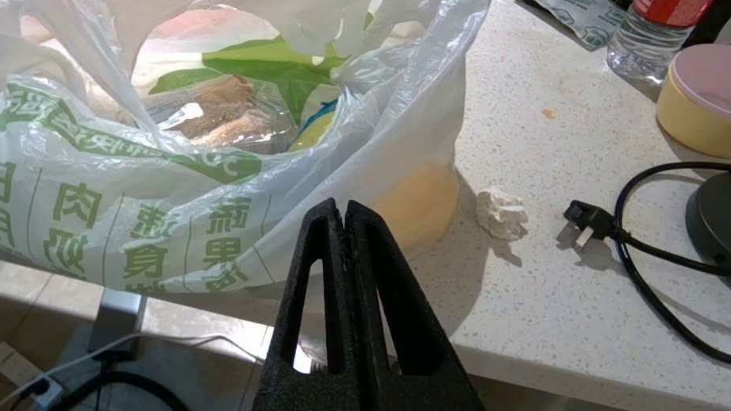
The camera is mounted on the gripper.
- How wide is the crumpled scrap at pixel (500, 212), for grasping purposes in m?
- 0.041 m
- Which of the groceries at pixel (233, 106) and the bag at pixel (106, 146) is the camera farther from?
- the groceries
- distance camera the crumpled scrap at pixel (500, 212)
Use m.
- 0.414 m
